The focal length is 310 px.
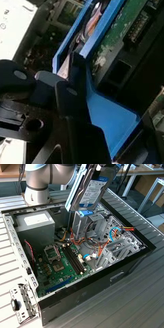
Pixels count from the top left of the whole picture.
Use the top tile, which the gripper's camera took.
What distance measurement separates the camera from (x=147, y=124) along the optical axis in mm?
136

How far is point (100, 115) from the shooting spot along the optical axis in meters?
0.13

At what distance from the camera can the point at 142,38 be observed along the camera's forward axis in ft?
0.42

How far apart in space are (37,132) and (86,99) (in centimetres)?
2.6

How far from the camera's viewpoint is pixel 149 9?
12.6cm

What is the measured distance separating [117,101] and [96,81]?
13mm

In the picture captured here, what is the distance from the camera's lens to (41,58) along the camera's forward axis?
523mm

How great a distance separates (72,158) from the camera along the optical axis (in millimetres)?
83

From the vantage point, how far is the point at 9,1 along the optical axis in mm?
349

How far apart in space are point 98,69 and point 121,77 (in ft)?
0.05

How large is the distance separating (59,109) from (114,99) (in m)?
0.04

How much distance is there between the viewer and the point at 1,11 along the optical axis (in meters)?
0.35

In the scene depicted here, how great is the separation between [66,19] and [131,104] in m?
0.36

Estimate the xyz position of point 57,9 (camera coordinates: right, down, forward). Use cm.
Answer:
(-3.6, -10.6, 47.0)

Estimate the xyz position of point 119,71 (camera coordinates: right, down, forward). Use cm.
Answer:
(1.6, -0.4, 13.2)

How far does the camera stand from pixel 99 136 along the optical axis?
0.319 ft

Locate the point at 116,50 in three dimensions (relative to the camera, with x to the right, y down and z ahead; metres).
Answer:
(0.015, -0.013, 0.135)
